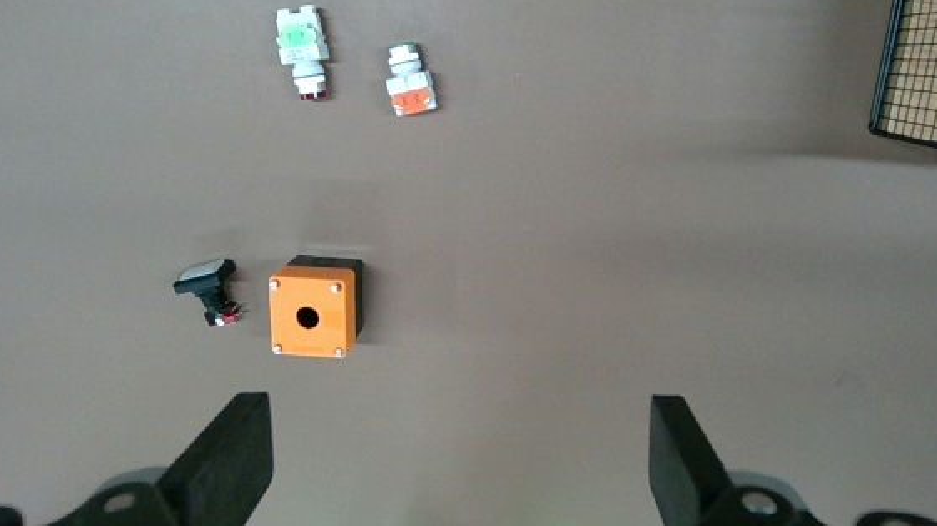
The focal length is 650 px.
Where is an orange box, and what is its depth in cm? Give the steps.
Position in the image: (316, 293)
Edge pixels: (269, 306), (361, 306)
Apparent span = 361 − 269 = 92 px
Physical span ≈ 8.4 cm
Distance from the camera = focal length × physical span / apparent span = 650 × 8.4 / 92 = 59.3 cm
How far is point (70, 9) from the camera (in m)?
0.611
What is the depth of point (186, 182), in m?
0.639
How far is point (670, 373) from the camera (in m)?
0.650
